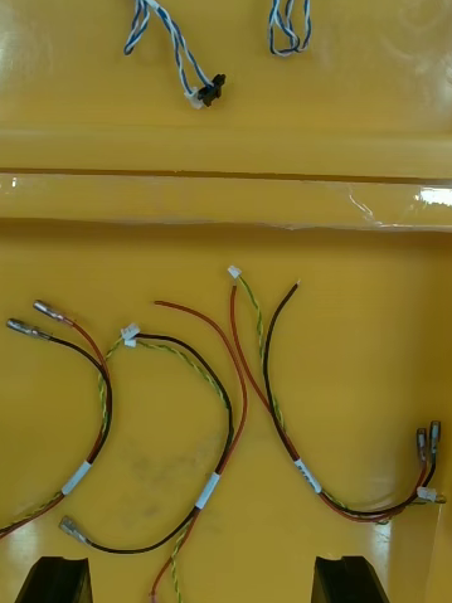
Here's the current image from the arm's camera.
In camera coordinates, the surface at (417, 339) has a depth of 25.7 cm.
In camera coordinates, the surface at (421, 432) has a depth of 26.4 cm.
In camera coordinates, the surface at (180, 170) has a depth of 17.4 cm.
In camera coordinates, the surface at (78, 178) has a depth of 17.3 cm.
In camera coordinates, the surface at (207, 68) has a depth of 22.7 cm.
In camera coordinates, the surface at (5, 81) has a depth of 22.3 cm.
